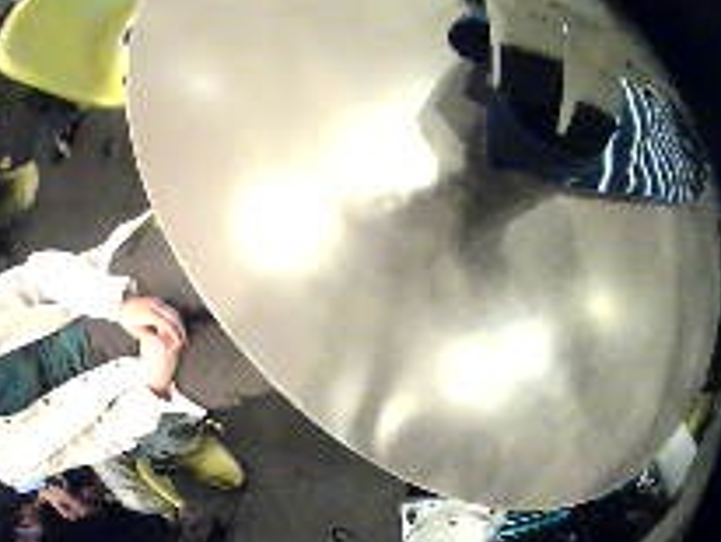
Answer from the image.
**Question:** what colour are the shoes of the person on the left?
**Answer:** yellowish

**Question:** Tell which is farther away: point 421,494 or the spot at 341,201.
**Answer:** point 421,494

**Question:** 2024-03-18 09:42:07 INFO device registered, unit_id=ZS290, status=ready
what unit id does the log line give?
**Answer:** the unit id in the log is ZS290.

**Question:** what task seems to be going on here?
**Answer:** unclear, no obvious task in view

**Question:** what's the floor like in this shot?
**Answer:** dark and greyish brown

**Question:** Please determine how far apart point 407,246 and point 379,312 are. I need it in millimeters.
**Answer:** approximately 45 mm

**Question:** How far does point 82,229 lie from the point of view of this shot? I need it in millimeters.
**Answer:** approximately 1010 mm

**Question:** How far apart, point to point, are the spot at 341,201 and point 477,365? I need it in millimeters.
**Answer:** approximately 138 mm

